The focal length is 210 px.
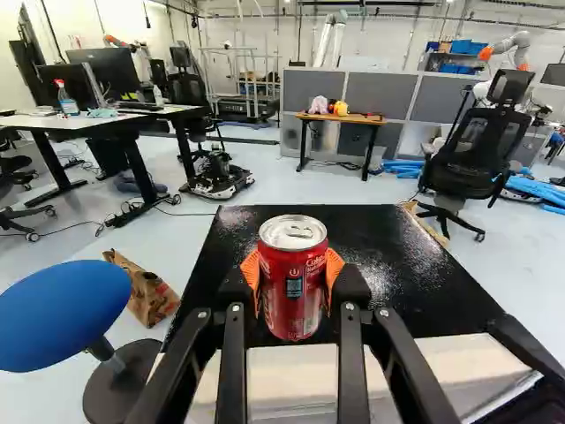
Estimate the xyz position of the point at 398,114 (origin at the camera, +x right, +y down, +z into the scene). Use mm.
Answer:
(1404, -1419, 2737)

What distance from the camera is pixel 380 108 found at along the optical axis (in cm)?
270.9

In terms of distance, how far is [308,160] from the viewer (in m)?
3.23

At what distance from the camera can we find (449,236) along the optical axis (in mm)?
1704

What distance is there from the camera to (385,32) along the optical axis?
5.63 metres

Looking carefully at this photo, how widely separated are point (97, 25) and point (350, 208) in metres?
8.29

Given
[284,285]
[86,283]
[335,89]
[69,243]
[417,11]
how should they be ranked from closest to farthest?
[284,285] → [86,283] → [69,243] → [335,89] → [417,11]

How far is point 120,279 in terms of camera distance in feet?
1.96

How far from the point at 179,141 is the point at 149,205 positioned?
2.182 ft

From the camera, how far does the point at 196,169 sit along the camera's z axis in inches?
100.80

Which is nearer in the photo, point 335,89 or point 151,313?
point 151,313

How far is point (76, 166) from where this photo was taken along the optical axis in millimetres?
2748

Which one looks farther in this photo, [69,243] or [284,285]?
[69,243]

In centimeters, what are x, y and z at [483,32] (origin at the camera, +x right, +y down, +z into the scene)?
(517.7, -515.1, 537.9)

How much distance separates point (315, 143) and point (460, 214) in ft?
6.48

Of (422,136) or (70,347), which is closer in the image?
(70,347)

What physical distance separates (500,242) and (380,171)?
61.06 inches

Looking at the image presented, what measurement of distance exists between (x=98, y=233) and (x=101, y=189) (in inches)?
36.72

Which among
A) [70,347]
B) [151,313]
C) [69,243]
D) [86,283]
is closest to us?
[70,347]

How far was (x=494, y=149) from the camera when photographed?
1.35m

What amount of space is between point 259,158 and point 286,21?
5091 mm

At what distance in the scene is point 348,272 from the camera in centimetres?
15.4

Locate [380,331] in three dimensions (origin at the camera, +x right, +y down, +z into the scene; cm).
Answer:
(4.8, 5.9, 11.3)
